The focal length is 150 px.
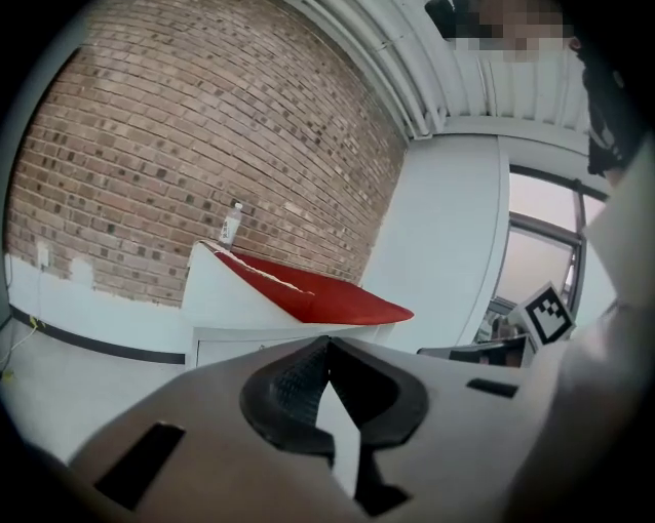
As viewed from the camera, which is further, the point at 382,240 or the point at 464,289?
the point at 382,240

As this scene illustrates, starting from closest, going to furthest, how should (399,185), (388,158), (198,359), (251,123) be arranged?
1. (198,359)
2. (251,123)
3. (388,158)
4. (399,185)

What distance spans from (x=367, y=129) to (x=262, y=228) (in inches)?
47.56

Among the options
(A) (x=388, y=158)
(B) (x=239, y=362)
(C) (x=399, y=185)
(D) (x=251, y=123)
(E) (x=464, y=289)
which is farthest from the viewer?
(C) (x=399, y=185)

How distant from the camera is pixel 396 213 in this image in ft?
4.902

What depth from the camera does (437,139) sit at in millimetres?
1310

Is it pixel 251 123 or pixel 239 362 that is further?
pixel 251 123

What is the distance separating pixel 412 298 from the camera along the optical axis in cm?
120.5

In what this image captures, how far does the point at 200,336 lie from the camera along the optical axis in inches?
9.16

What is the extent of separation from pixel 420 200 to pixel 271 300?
1611 mm

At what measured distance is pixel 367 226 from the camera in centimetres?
140.7

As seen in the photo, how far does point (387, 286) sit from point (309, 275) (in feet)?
2.630

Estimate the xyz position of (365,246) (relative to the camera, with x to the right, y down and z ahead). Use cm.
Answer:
(37.7, -14.6, 148.4)

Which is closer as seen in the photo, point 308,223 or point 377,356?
point 377,356

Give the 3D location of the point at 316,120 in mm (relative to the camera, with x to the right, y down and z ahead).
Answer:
(-66, -904, 780)

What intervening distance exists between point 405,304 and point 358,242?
2.246ft

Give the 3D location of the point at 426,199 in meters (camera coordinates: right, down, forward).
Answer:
(0.973, -0.608, 1.309)

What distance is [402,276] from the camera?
4.296ft

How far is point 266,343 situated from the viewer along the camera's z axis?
34.1 cm

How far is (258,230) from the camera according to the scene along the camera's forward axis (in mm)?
788

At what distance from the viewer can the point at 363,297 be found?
91.7 cm

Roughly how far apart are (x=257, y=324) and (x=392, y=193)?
1785 millimetres

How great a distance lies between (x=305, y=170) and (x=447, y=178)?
1.384 m
